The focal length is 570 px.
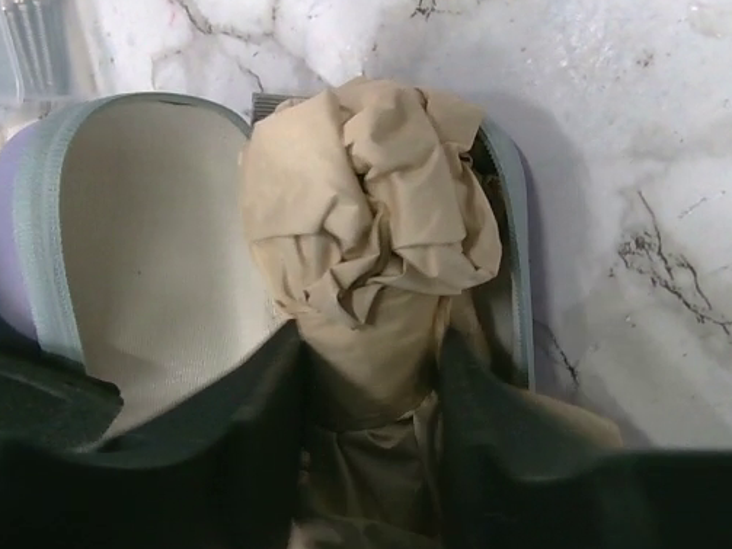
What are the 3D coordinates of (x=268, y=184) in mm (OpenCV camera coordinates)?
(-21, -19, 123)

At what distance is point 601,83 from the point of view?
135 millimetres

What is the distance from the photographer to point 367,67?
172mm

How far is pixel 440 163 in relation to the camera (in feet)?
0.387

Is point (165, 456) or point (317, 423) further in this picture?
point (317, 423)

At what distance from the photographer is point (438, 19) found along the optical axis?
0.155 meters

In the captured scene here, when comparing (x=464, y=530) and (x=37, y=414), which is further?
(x=37, y=414)

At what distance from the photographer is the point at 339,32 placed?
174 mm

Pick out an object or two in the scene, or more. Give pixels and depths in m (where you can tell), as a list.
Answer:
- open lavender case (130,252)
- umbrella (368,208): 0.116 m

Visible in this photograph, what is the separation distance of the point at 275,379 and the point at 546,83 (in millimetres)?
100

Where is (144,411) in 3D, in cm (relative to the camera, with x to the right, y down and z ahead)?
(-6.1, 3.8, 16.1)

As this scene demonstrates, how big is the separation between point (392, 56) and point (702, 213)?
9.4 cm

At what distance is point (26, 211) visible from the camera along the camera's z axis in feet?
0.387

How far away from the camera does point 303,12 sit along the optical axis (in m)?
0.180

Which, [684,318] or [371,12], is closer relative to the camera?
[684,318]

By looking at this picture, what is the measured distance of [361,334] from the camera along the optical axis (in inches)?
4.95

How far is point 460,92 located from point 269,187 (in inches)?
2.60

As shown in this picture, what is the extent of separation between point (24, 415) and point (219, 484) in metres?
0.088
